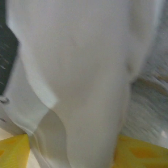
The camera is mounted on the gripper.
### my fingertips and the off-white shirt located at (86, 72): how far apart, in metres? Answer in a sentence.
That's about 0.048 metres.

